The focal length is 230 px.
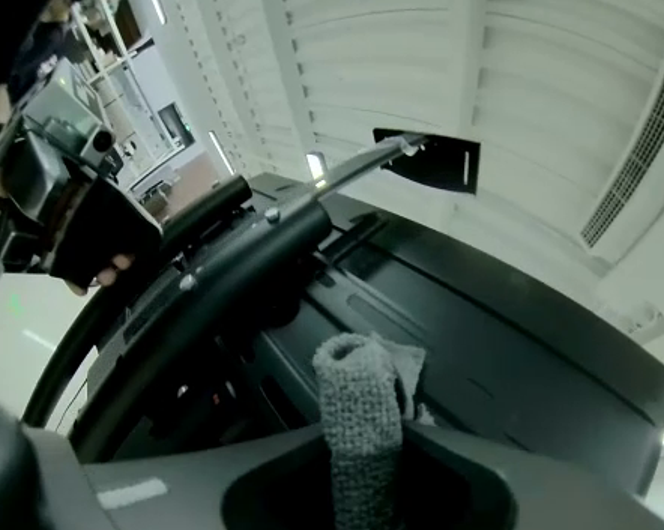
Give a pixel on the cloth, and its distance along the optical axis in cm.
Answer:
(359, 433), 6.4 cm

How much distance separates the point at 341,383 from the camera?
0.233 feet

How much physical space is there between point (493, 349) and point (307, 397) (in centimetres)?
19.5

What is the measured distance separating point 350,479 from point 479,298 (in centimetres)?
25.9

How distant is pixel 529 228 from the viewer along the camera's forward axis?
118.9cm

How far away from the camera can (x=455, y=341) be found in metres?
0.207

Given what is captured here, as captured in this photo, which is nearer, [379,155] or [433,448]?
[433,448]

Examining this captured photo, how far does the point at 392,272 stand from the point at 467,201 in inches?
63.21

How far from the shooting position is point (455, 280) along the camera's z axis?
273 millimetres

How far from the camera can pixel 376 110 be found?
1697 mm

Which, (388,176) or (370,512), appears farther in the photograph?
(388,176)

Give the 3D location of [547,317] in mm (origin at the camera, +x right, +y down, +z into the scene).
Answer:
(263, 55, 197)

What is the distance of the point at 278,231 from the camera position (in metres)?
0.201

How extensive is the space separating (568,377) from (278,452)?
27.9cm

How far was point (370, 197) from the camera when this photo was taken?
2.487 m

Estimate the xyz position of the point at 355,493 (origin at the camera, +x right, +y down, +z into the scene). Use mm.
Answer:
(5, 85, 60)

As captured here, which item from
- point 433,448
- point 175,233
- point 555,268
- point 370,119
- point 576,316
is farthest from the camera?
point 370,119

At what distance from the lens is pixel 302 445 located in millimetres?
63
